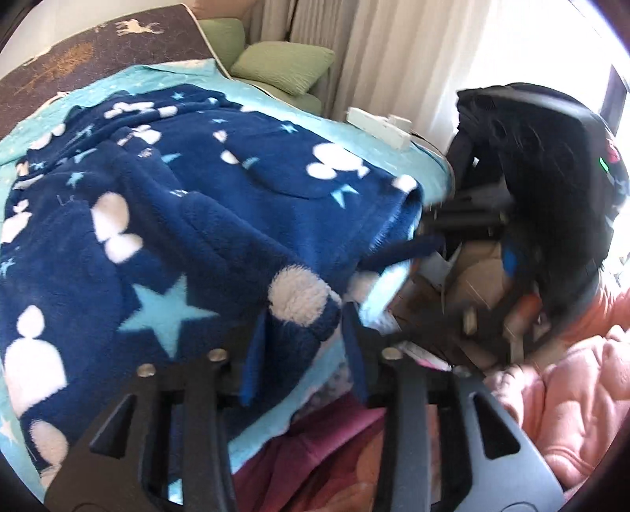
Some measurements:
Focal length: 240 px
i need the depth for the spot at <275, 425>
5.1 inches
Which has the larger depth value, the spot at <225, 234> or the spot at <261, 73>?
the spot at <261, 73>
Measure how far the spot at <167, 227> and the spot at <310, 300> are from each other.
4.1 inches
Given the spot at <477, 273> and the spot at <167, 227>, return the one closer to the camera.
the spot at <167, 227>
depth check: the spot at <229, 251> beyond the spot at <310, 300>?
yes
